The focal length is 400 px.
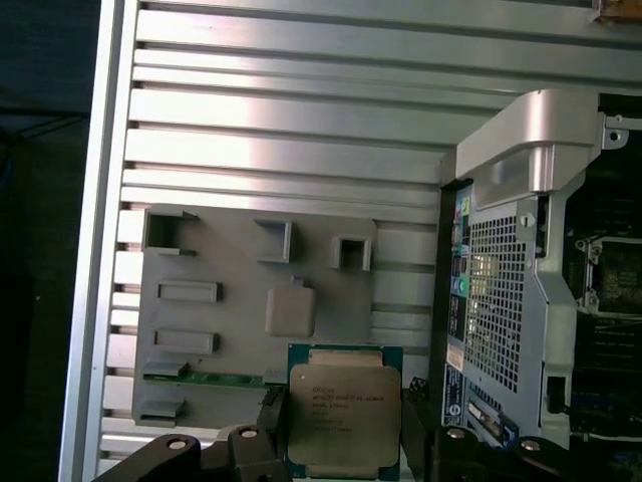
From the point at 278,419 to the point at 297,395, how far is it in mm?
23

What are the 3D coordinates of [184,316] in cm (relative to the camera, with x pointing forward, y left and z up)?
(37.2, 12.7, -6.6)

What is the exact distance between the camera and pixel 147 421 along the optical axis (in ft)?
1.14

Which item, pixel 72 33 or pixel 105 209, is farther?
pixel 72 33

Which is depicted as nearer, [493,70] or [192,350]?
[192,350]

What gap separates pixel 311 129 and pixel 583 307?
306 mm

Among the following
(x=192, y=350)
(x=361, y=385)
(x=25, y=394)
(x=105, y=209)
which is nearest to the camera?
(x=361, y=385)

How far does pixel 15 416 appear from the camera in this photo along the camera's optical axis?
118.5 cm

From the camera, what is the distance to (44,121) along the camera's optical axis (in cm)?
113.8

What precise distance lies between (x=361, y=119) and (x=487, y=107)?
12.4cm

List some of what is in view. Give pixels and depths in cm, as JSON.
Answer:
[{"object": "cpu", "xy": [343, 412], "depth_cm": 15.2}]

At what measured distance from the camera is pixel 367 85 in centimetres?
38.8

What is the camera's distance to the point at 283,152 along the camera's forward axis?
0.39 metres

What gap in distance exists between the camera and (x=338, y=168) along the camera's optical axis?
1.267ft

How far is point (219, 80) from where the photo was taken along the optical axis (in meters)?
0.39

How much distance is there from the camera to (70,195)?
1.21 meters

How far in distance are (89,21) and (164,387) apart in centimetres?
134.4

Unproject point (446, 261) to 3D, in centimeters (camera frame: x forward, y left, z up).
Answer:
(36.6, -11.7, -1.4)
